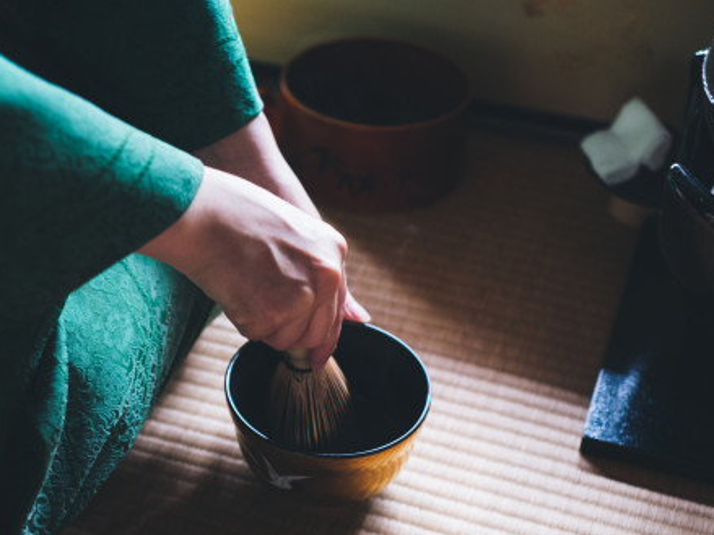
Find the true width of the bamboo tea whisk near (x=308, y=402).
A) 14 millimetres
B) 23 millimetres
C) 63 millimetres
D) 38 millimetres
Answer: C
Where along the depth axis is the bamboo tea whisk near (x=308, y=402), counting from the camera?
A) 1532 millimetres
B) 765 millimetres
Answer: B
